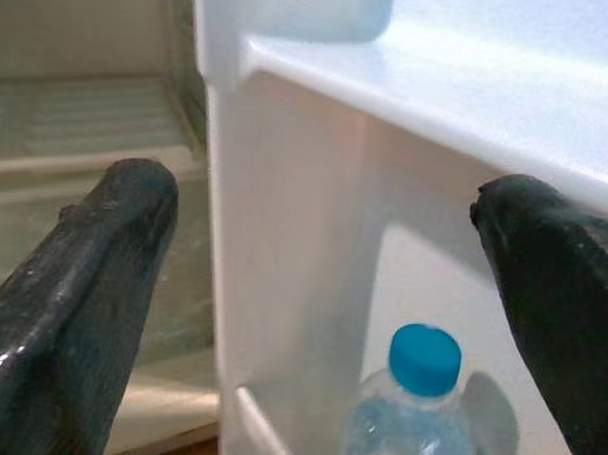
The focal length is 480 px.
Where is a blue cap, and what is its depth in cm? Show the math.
Position in the image: (423, 358)
Opposite edges: (418, 395), (430, 326)
Size in pixels = √((430 − 418)² + (395 − 326)²) = 70 px
Physical size ≈ 2.8 cm
Depth = focal length × physical size ÷ size in pixels = 480 × 2.8 ÷ 70 = 19.2 cm
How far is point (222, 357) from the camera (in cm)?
29.3
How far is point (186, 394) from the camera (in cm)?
46.3
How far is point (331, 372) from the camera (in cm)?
29.8
